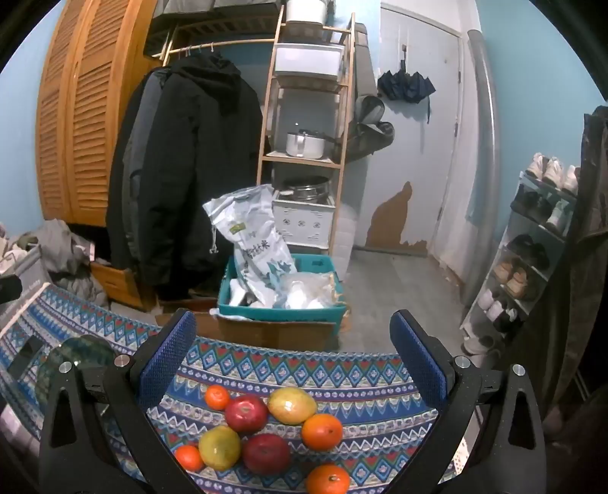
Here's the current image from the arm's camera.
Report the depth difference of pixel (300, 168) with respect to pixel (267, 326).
Approximately 42.5 cm

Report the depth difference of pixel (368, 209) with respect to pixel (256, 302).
Approximately 98.9 cm

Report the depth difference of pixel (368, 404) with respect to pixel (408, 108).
Approximately -92.7 cm

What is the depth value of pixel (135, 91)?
Approximately 53.6 cm

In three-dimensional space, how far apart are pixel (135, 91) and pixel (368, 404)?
Approximately 109.2 cm

